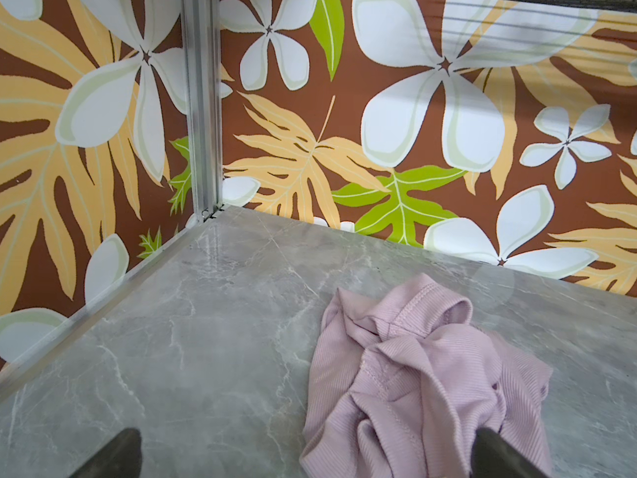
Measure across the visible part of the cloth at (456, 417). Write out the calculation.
Actual span ≈ 17.0 cm
Endpoints: (306, 417), (541, 417)
Span in the image = 541 - 306 = 235 px
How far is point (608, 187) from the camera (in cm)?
42.6
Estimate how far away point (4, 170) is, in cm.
26.5
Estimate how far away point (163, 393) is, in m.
0.254
